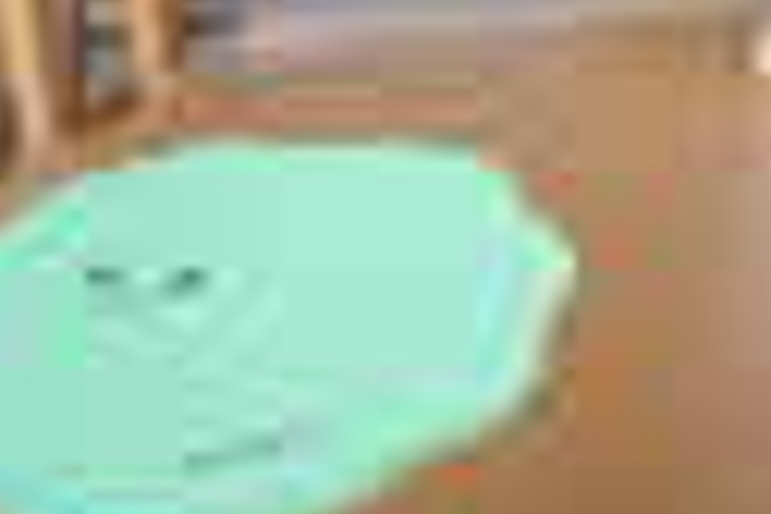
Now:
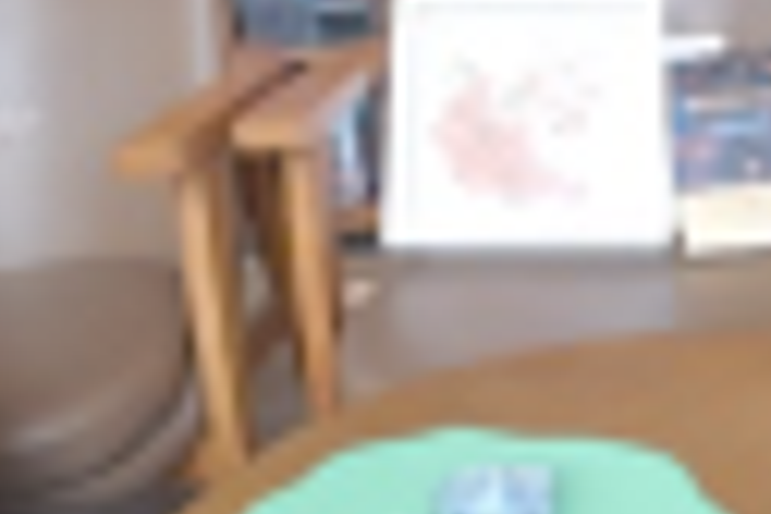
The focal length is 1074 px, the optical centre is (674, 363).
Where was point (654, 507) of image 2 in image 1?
[457, 228]
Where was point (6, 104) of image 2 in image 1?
out of view
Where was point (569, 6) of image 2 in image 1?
out of view
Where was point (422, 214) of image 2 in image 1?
out of view
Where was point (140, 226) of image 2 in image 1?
out of view
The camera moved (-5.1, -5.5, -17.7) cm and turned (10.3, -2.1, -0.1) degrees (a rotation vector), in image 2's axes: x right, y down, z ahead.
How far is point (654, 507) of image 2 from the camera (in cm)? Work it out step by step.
Same point in image 1: (457, 228)
Lens distortion: small
Corrected for the turn = (457, 228) rotated by (-10.3, 2.1, 0.1) degrees = (499, 422)
Shift in x = 499 - 654 = -155 px
Pixels from centre = 499 - 674 = -175 px
Depth = (focal length × move right - pixels from centre × move ahead) / shift = (1074 × (-5.1) - (-175) × (-17.7)) / (-155) = (-5477.4 - 3097.5) / (-155) = -8574.9 / (-155) = 55.3 cm
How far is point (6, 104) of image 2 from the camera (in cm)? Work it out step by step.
Same point in image 1: out of view, so can't triangulate
Depth ≈ 110.7 cm
